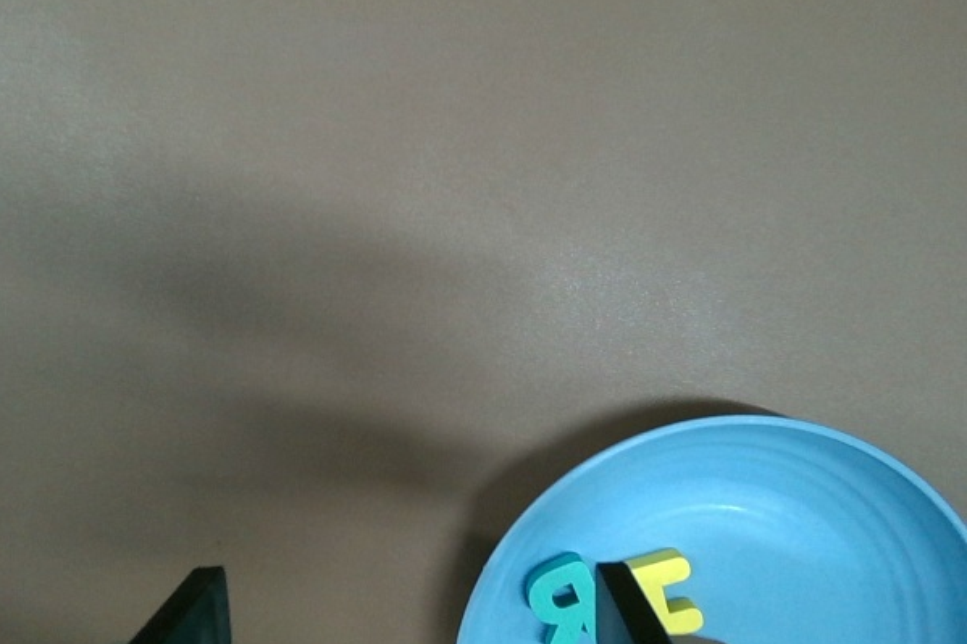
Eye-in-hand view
Query: If the end effector travels 4cm straight along where it's pointed, does it stop short of the blue plate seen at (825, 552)?
Result: Yes
Query: How far across, left or right, is the blue plate from the jaws (centimetres)? Roughly is fine.
Result: 15cm to the right
